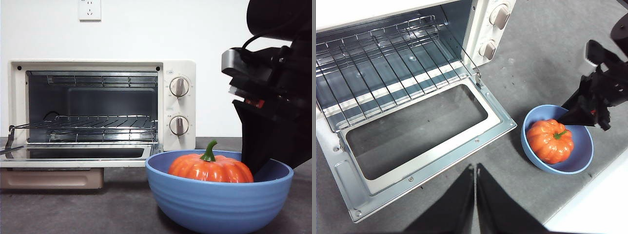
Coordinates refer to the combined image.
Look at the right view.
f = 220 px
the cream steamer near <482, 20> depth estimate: 36 centimeters
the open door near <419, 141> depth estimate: 39 centimeters
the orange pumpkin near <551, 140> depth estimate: 40 centimeters
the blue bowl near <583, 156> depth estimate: 40 centimeters
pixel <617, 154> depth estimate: 48 centimeters
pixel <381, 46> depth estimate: 45 centimeters
